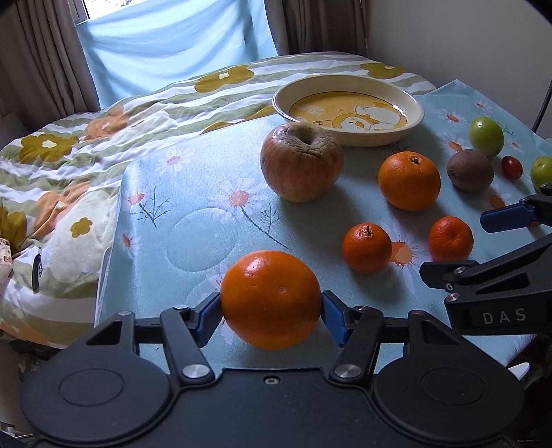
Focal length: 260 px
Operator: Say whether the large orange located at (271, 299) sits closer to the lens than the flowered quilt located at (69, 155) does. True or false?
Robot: true
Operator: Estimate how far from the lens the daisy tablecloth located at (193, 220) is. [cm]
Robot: 23.9
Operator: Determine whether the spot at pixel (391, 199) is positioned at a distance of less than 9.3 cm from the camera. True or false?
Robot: false
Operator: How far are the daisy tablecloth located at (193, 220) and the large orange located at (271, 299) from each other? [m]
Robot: 0.145
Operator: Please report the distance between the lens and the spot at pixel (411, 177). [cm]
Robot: 18.3
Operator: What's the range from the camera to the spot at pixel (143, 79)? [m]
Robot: 1.181
